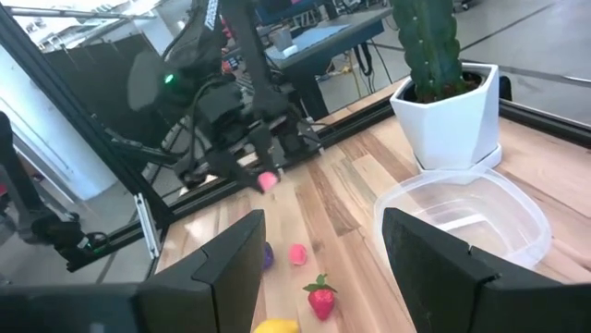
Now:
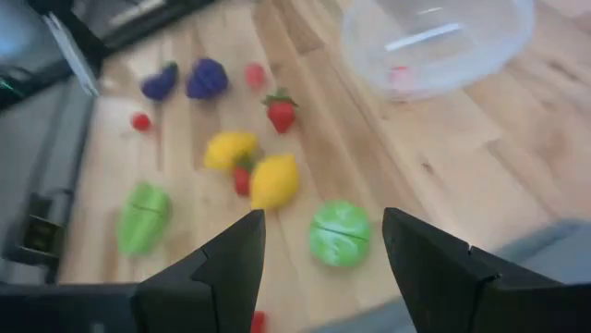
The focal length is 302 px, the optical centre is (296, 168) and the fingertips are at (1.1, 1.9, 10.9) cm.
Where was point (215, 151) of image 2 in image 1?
out of view
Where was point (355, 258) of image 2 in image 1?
out of view
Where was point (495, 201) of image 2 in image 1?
out of view
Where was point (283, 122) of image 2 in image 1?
[324, 310]
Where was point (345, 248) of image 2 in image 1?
out of view
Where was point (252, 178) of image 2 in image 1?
out of view
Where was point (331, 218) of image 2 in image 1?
out of view
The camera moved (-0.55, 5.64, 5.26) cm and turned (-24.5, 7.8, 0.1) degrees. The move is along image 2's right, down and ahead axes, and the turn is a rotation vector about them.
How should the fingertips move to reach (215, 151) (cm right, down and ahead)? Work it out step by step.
Same point in image 1: out of view, so can't triangulate
Depth by eye ~ 32.2 cm
Right of the camera = (x - centre x) * depth / focal length = (215 - 296) * 32.2 / 302 = -8.6 cm
Down from the camera = (y - centre y) * depth / focal length = (151 - 168) * 32.2 / 302 = -1.8 cm
From the fingertips = (right, down, depth) - fingertips = (-8.6, -1.8, 32.2) - (1.1, 1.9, 10.9) = (-9.7, -3.7, 21.3) cm
Between the fingers? no
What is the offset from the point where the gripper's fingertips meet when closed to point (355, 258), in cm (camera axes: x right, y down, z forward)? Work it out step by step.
Same point in image 1: out of view, so can't triangulate
Depth by eye ~ 22.7 cm
Right of the camera = (x - centre x) * depth / focal length = (355 - 296) * 22.7 / 302 = 4.4 cm
Down from the camera = (y - centre y) * depth / focal length = (258 - 168) * 22.7 / 302 = 6.8 cm
From the fingertips = (right, down, depth) - fingertips = (4.4, 6.8, 22.7) - (1.1, 1.9, 10.9) = (3.3, 4.9, 11.8) cm
Between the fingers? no
